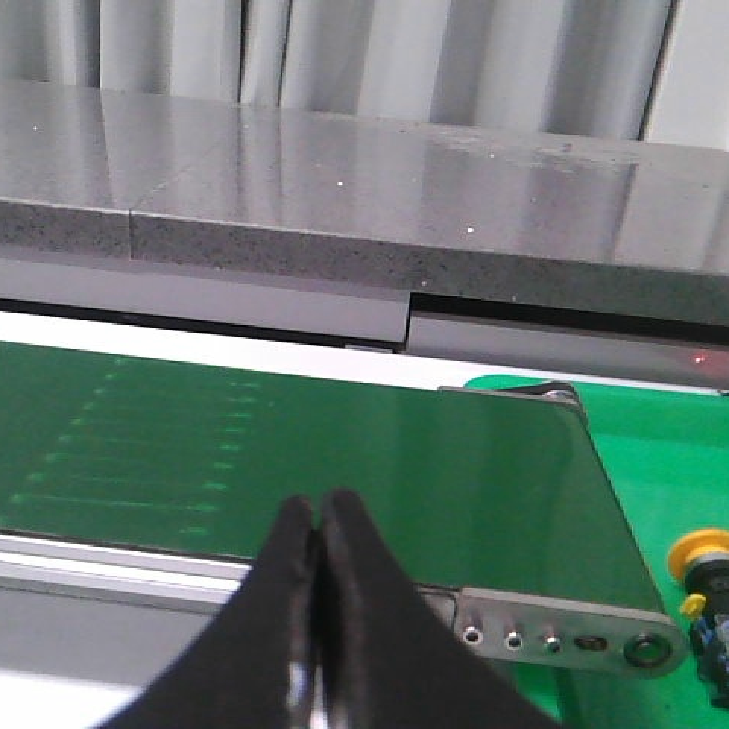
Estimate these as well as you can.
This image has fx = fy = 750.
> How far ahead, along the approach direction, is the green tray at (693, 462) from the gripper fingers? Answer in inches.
13.0 in
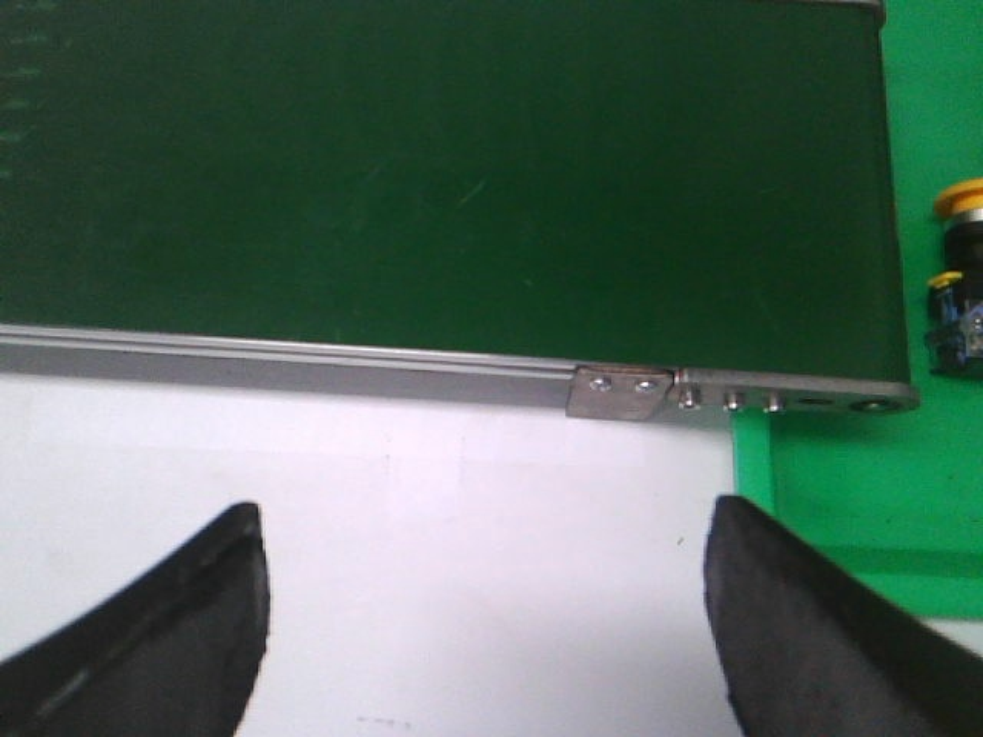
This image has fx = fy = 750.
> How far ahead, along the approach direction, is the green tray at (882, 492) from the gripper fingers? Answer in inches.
6.7 in
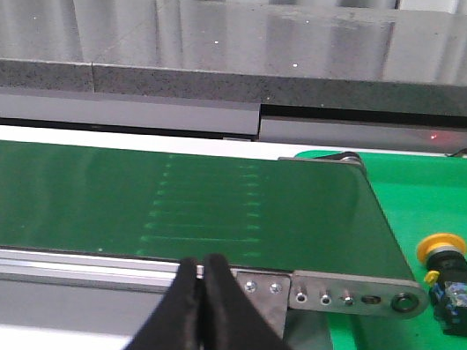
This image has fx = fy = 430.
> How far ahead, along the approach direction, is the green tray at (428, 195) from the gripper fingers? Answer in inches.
13.4 in
